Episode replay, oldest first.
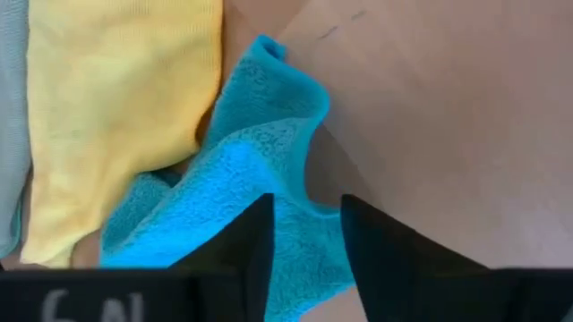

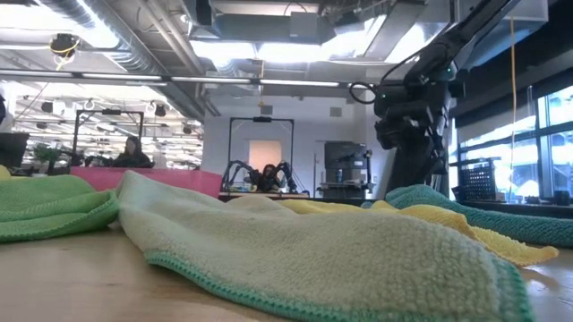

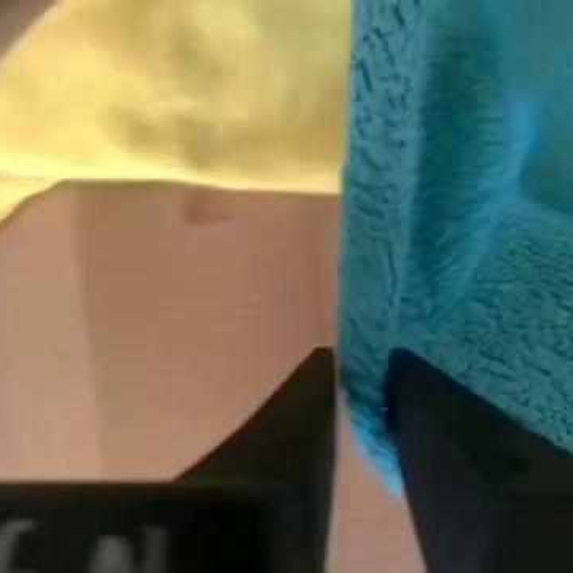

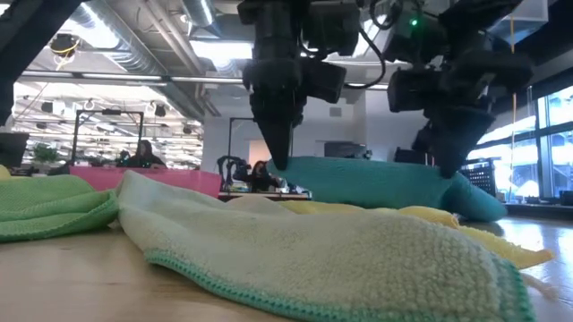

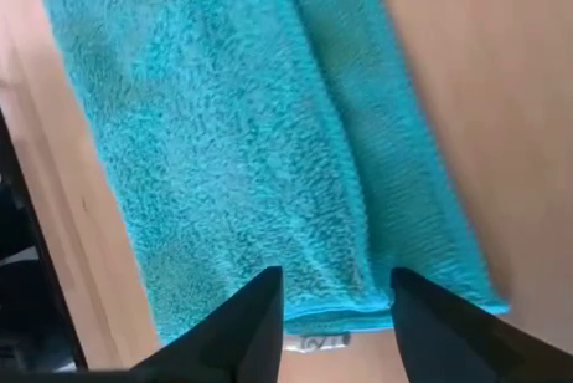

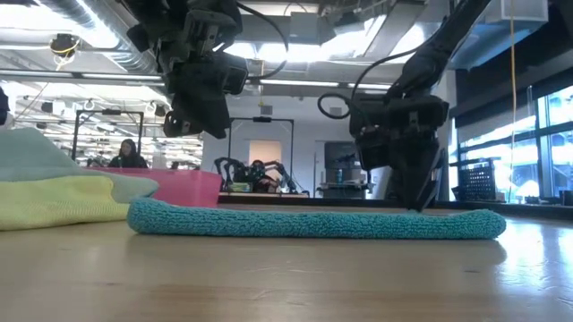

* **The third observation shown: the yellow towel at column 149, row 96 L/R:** Left
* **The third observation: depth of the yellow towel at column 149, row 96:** 6 inches
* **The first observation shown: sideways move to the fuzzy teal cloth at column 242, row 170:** 1 inch left
